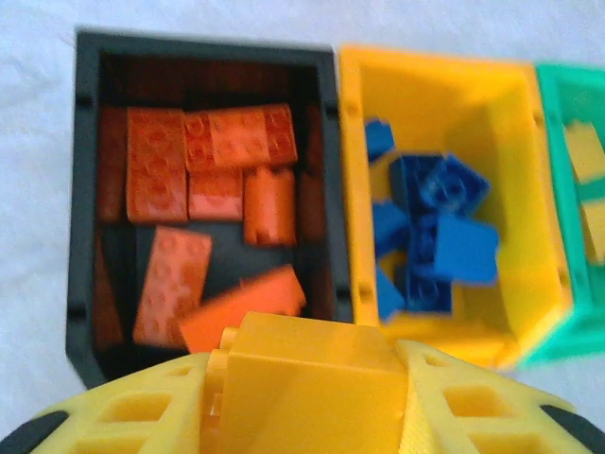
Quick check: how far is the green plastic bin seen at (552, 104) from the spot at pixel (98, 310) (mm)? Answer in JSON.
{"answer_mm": 260}
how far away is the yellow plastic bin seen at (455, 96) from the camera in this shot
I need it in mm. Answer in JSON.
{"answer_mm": 223}
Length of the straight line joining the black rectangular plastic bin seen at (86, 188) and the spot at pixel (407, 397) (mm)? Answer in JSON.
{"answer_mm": 147}
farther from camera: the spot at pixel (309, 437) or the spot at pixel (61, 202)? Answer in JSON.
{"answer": "spot at pixel (61, 202)"}
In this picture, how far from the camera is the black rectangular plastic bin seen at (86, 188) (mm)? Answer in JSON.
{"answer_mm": 154}
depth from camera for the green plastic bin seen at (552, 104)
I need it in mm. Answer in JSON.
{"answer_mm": 210}
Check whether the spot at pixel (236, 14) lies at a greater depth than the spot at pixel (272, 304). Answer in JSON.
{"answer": true}
